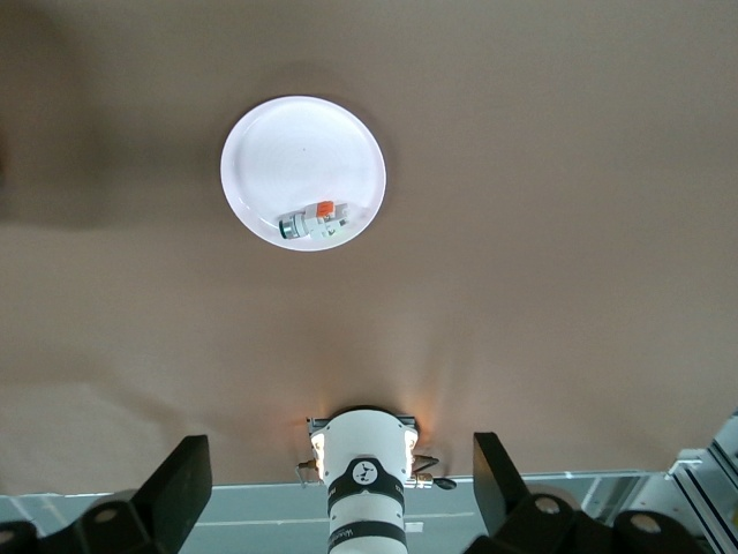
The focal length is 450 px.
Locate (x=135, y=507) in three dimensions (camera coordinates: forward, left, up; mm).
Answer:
(111, 59, -57)

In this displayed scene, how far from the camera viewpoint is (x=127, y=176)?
1.684 ft

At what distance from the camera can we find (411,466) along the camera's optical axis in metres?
0.775

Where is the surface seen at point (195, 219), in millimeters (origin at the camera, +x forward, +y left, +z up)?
(548, 217, 73)

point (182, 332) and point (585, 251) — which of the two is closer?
point (585, 251)

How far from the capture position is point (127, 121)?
47.9cm

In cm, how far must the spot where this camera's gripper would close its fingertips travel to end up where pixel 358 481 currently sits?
55.4

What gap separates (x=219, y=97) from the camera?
468 mm

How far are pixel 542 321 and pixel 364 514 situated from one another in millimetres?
377

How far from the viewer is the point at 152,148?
49.6 cm

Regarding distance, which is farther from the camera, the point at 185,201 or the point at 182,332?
the point at 182,332

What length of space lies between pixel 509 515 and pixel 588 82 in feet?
1.606

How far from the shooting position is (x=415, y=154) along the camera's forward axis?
509 mm

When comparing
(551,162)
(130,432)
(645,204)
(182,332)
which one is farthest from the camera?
(130,432)

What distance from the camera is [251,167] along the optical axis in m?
0.507

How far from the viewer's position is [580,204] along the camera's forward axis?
552 mm

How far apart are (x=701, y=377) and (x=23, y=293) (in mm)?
1049

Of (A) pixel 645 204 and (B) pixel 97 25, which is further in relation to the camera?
(A) pixel 645 204

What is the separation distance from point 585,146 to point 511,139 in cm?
8.8

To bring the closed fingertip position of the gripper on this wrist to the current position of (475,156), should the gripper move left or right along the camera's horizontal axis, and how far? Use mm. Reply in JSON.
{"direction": "right", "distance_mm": 131}

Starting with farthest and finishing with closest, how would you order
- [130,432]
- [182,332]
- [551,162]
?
[130,432] → [182,332] → [551,162]

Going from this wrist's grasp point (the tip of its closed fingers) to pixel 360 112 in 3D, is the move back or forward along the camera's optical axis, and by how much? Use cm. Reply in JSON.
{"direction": "forward", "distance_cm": 31.7}

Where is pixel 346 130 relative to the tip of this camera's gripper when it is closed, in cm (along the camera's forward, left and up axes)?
(32.3, 1.7, 22.1)

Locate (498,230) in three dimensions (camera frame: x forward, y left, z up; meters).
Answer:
(0.570, -0.162, 0.062)

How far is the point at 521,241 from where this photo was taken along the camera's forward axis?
58.1 cm

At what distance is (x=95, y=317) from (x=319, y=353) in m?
0.325

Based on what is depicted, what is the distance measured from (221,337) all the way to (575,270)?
0.513 meters
